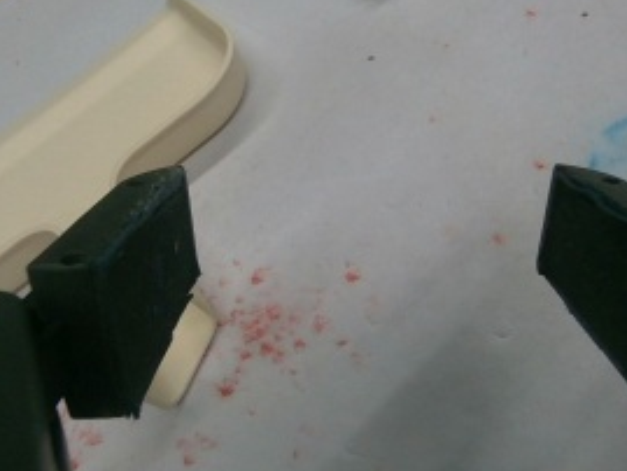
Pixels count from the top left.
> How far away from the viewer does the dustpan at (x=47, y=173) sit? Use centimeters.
23.5 cm or so.
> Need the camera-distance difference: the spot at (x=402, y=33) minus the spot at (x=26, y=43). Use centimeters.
Looks like -9.7 cm.
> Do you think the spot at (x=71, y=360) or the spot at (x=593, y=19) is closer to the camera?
Looks like the spot at (x=71, y=360).
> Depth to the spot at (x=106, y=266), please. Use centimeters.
Depth: 7.6 cm.
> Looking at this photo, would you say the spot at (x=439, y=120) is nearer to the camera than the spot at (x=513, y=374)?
no
